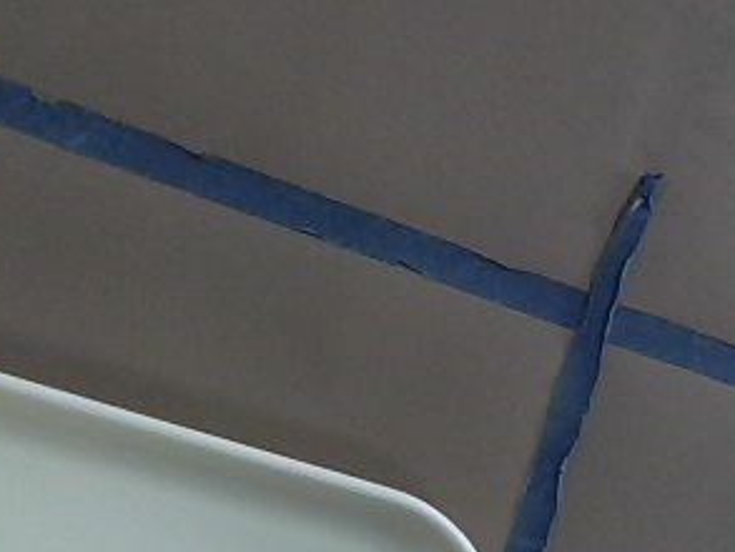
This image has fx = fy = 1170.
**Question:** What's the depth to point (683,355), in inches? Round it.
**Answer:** around 11 inches

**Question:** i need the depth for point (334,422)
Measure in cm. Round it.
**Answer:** around 27 centimeters

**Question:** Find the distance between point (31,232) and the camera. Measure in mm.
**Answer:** around 266 millimeters

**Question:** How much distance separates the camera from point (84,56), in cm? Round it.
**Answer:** around 27 centimeters

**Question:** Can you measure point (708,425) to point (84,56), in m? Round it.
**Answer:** around 0.17 meters

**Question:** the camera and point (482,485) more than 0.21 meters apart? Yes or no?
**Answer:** yes

